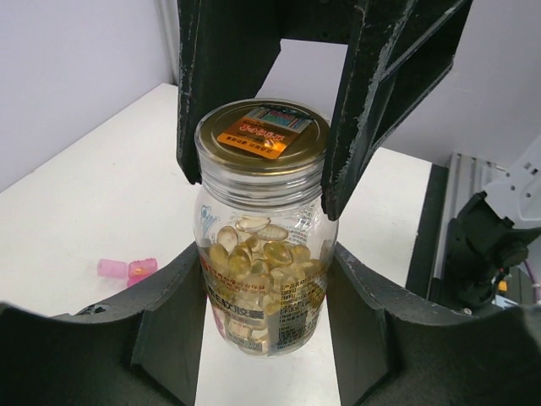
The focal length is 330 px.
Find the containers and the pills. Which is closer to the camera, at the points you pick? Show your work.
Containers: at (113, 268), depth ≈ 49.0 cm
Pills: at (257, 246), depth ≈ 9.8 cm
Depths: 9.8 < 49.0
Closer: pills
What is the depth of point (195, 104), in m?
0.099
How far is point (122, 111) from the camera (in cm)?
79.1
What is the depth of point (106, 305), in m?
0.078
